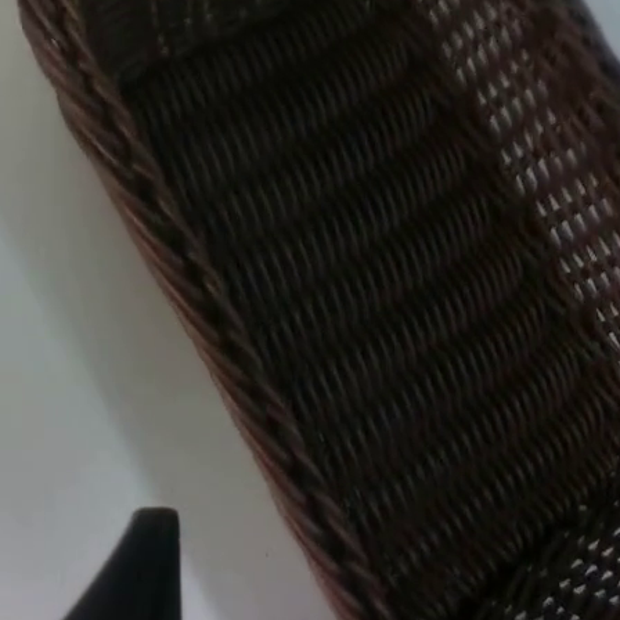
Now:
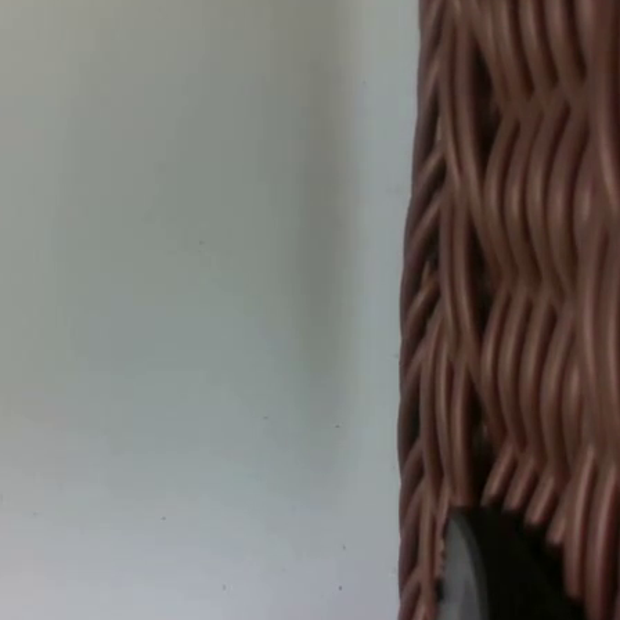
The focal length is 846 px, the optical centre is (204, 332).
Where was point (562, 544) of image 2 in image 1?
on the gripper
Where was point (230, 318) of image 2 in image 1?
hidden
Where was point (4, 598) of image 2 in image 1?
[23, 609]
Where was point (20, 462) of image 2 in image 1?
out of view
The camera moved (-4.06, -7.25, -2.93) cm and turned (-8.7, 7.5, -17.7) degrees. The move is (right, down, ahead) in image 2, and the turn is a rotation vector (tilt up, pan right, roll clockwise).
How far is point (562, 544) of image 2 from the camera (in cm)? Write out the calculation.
In image 1: it moves with the camera, so can't triangulate
Depth ≈ 9.5 cm
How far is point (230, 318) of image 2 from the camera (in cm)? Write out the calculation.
In image 1: hidden, so can't triangulate
Depth ≈ 32.7 cm
